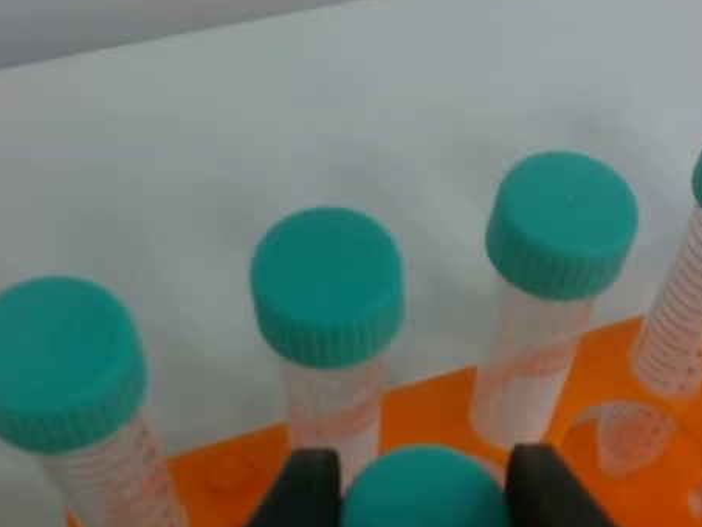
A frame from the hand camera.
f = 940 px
1. How far does the spot at pixel (555, 96) lie from the point of view of this shot, in centimeters? A rough figure will do. Just the number.
34
2. Tell me how far it is between the spot at pixel (169, 501) and the spot at pixel (544, 326). Measure in centimeters. A rough figure will do. Just the number.
7
3. Between the spot at pixel (544, 326) and the spot at pixel (586, 120), which is at greater depth?
spot at pixel (586, 120)
4. Guess how far the spot at pixel (10, 454) is from the lens. Measure in centimeters. A rough figure will do. Just the number.
26
5. depth from camera for the spot at pixel (358, 234)
Measure in centimeters. A rough figure will do. Just the number.
13
6. Which one is less deep in the scene, the spot at pixel (169, 501) or the spot at pixel (620, 104)?
spot at pixel (169, 501)
